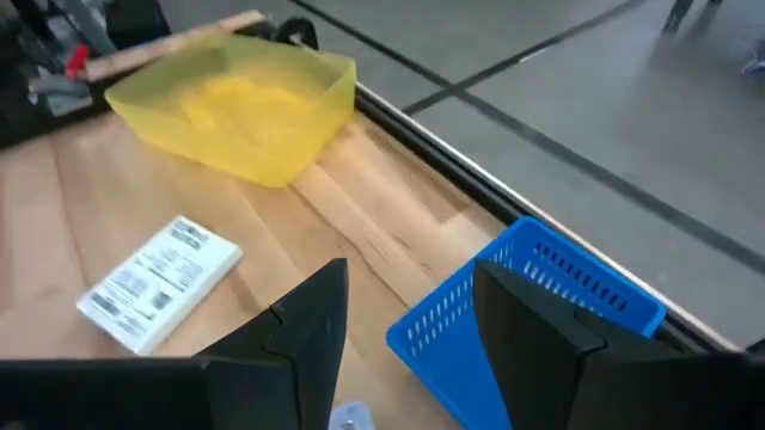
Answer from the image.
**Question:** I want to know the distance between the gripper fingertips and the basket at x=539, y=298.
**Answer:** 36 millimeters

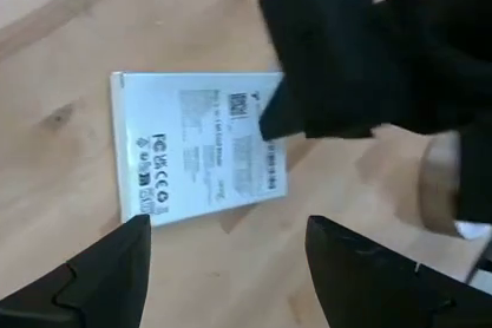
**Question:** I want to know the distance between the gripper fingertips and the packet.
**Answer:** 118 millimeters

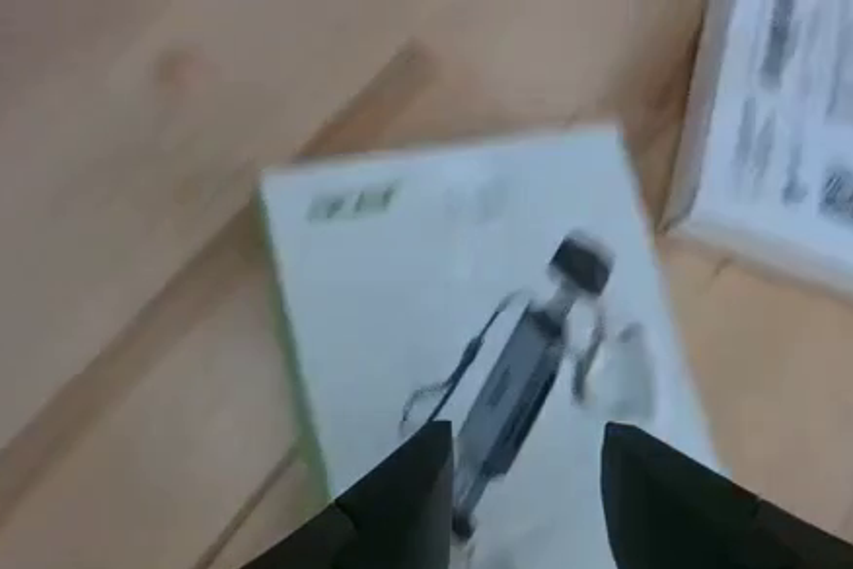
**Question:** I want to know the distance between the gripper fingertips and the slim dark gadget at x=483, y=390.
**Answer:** 25 millimeters

